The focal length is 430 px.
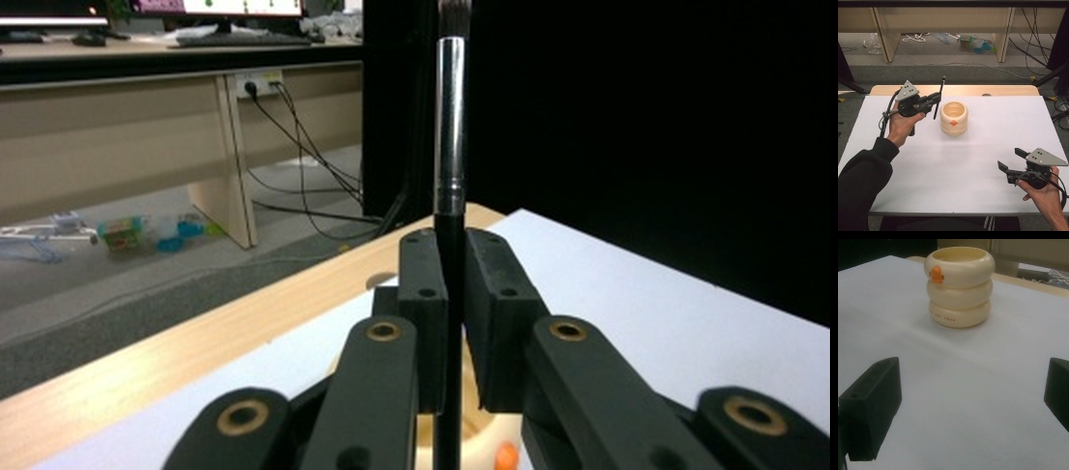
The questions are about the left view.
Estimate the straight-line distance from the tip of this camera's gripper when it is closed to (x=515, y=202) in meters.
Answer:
1.05

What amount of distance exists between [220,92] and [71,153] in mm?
455

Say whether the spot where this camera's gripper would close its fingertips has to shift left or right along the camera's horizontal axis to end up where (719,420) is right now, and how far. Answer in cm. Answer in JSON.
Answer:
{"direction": "right", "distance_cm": 3.0}

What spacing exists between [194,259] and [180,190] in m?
0.66

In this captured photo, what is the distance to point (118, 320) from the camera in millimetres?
1359

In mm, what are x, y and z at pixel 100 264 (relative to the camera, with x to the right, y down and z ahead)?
(-1195, 113, 1601)

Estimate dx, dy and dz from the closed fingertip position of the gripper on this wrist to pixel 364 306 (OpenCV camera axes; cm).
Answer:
(-5.8, 6.1, 29.7)

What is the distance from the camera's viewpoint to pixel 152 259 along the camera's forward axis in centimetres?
165.4

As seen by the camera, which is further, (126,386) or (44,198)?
(44,198)

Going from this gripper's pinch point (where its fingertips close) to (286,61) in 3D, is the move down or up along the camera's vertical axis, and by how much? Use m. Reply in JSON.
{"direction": "up", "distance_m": 0.442}

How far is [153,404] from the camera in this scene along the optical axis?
308 millimetres

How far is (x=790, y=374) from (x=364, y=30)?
1.32m

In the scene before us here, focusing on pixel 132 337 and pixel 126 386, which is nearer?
pixel 126 386

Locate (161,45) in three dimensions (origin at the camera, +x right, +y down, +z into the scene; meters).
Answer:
(-0.768, -0.574, 1.276)

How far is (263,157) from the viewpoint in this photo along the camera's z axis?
63.83 inches

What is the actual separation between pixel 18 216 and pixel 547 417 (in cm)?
158.8

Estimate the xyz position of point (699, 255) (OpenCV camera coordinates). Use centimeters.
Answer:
(55.7, 3.9, 82.6)

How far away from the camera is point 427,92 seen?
1.25 meters

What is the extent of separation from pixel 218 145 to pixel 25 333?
0.82 metres

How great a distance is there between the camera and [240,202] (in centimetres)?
164.4

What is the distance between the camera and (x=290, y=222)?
1.97 m

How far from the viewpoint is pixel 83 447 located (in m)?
0.28

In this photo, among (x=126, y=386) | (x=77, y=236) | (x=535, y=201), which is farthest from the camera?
(x=77, y=236)

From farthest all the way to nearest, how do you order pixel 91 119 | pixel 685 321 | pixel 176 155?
1. pixel 176 155
2. pixel 91 119
3. pixel 685 321

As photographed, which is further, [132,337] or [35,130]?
[132,337]

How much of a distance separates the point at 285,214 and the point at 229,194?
39.7 cm

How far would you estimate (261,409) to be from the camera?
5.7cm
